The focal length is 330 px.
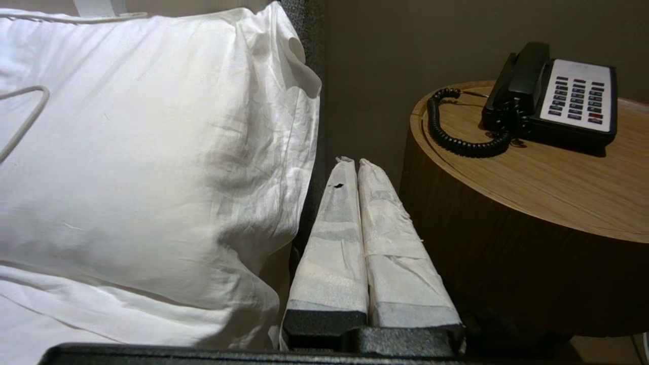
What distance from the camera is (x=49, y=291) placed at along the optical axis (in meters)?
0.241

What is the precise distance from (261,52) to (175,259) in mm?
266

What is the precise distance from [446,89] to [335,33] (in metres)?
0.260

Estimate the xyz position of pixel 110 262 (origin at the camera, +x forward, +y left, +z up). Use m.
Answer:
(0.253, 0.164, -0.058)

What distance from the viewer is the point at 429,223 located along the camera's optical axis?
16.86 inches

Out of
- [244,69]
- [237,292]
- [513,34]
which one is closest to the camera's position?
[237,292]

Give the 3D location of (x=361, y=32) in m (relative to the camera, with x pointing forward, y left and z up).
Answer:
(0.652, -0.072, 0.303)

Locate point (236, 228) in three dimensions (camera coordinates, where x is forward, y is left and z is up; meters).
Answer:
(0.293, 0.078, -0.037)

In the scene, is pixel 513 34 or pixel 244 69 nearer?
pixel 244 69

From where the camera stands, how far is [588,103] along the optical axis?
445mm

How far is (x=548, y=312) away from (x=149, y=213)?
417 mm

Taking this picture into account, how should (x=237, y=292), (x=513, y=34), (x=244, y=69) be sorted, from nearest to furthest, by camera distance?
(x=237, y=292) → (x=244, y=69) → (x=513, y=34)

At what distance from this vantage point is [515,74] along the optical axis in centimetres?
45.8

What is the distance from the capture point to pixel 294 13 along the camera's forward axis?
42.8cm

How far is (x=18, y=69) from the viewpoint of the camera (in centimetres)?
34.9

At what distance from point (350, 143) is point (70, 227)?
63.5cm

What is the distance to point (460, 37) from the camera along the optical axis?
2.108ft

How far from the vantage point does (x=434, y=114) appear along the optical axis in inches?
18.89

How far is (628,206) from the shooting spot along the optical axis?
0.351 meters

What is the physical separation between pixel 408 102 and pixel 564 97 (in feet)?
1.056

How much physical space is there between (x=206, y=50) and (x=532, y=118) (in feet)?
1.353

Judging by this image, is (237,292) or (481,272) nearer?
(237,292)
